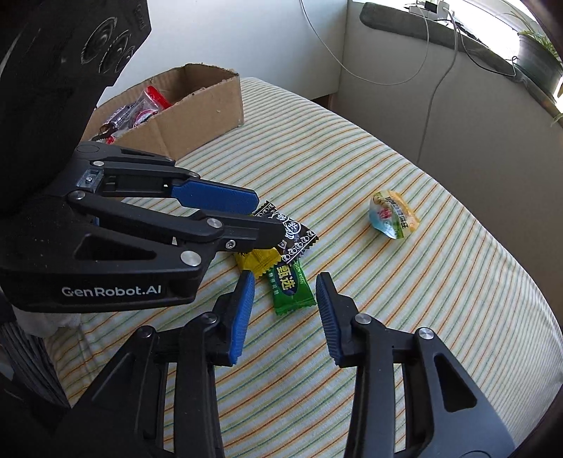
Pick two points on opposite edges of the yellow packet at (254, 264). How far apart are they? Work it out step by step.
True size: about 2.9 cm
Edge pixels: (238, 268), (281, 258)
Apparent size = sqrt((281 - 238)^2 + (268 - 258)^2) = 44 px
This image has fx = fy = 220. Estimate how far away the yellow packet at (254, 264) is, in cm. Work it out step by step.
Depth = focal length * true size / apparent size = 220 * 2.9 / 44 = 14.5 cm
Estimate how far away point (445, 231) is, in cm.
14.8
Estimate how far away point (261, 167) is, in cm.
18.8
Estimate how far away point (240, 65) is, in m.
0.34
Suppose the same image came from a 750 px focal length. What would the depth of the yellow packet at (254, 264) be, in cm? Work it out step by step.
Depth = focal length * true size / apparent size = 750 * 2.9 / 44 = 49.4 cm
